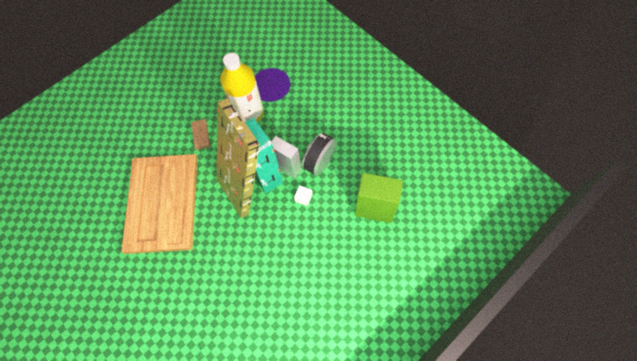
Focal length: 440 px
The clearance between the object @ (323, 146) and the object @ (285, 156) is 0.8 centimetres.
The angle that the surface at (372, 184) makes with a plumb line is 90°.
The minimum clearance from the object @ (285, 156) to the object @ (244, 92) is 10.7 centimetres.
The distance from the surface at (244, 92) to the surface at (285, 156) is 15.5 centimetres.
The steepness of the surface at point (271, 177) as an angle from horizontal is 90°.
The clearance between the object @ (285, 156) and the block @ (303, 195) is 2.8 centimetres.
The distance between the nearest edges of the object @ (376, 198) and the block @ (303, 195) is 9.5 centimetres.
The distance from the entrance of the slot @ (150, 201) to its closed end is 0.8 centimetres.
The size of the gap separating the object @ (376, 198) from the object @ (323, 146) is 9.1 centimetres.
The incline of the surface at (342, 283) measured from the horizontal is 0°.
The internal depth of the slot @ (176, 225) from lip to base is 0.3 centimetres.
